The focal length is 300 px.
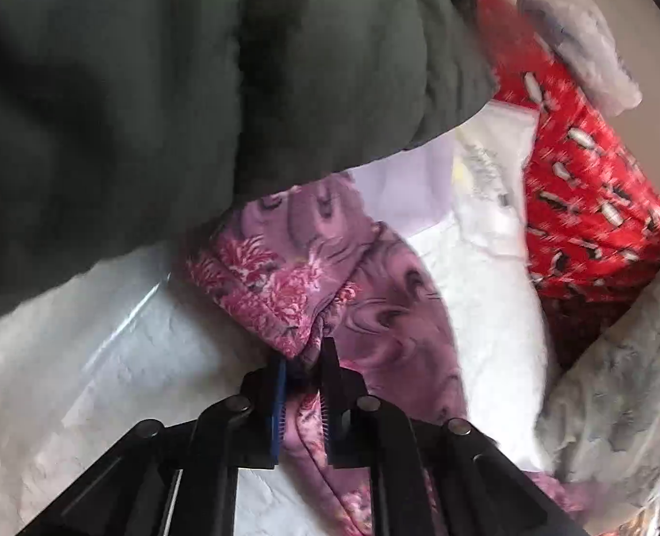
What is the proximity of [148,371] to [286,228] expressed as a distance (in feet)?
0.253

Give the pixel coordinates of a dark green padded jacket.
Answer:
(148, 99)

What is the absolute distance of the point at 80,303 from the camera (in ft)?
0.269

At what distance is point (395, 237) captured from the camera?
0.150 meters

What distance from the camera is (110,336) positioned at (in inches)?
3.42

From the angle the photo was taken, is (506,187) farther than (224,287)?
Yes

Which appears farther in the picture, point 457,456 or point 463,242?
point 463,242

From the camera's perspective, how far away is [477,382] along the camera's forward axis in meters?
0.178

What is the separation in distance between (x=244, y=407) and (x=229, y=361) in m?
0.038

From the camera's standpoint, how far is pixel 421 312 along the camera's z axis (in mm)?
136

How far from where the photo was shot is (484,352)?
0.192 m

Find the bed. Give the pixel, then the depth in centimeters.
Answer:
(76, 364), 7.5 centimeters

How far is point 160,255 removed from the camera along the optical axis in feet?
0.347

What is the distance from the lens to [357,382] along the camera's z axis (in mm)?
93

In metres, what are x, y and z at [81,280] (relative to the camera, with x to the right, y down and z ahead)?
(-0.095, 0.005, 0.084)

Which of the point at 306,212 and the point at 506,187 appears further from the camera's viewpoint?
the point at 506,187

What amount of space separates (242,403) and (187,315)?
0.049 metres

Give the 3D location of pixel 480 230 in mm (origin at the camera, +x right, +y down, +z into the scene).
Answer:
(138, -34, 245)

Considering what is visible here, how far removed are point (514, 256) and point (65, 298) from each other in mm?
360
